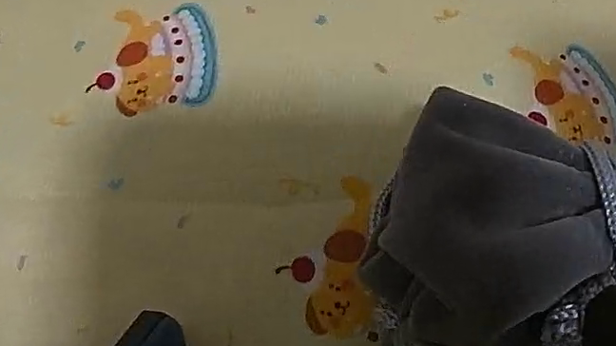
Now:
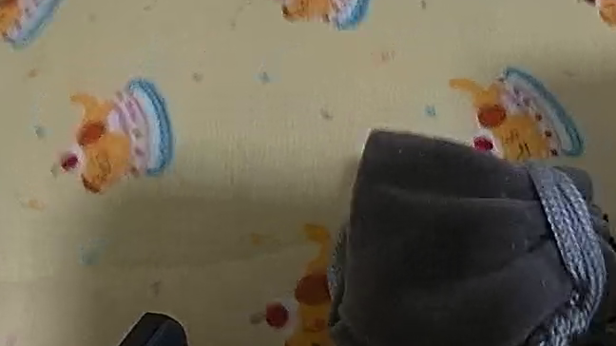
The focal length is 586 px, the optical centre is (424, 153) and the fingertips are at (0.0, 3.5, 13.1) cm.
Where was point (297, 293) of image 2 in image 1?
[327, 247]
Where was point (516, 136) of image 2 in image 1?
[571, 116]
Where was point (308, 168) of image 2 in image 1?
[354, 119]
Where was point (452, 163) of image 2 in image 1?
[509, 124]
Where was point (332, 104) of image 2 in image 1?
[387, 56]
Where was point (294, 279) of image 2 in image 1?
[325, 233]
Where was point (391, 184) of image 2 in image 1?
[447, 127]
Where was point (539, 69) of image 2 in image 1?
[601, 51]
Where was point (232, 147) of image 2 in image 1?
[278, 87]
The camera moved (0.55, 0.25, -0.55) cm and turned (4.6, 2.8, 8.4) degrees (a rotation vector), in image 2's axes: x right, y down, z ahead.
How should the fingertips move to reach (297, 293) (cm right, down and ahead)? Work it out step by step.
Same point in image 1: (327, 247)
Lens distortion: too large to triangulate
Depth ≈ 13.0 cm
Right of the camera = (x − centre x) × depth ÷ focal length = (297 − 424) × 13.0 ÷ 586 = -2.8 cm
Down from the camera = (y − centre y) × depth ÷ focal length = (293 − 153) × 13.0 ÷ 586 = 3.1 cm
From the fingertips = (right, down, depth) − fingertips = (-2.8, 3.1, 13.0) − (0.0, 3.5, 13.1) = (-2.8, -0.4, -0.1) cm
Between the fingers? maybe
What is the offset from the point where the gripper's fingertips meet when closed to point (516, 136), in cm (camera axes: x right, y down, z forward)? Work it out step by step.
Same point in image 1: (571, 116)
Lens distortion: too large to triangulate
Depth ≈ 16.7 cm
Right of the camera = (x − centre x) × depth ÷ focal length = (516 − 424) × 16.7 ÷ 586 = 2.6 cm
Down from the camera = (y − centre y) × depth ÷ focal length = (136 − 153) × 16.7 ÷ 586 = -0.5 cm
From the fingertips = (right, down, depth) − fingertips = (2.6, -0.5, 16.7) − (0.0, 3.5, 13.1) = (2.6, -4.0, 3.6) cm
Between the fingers? no
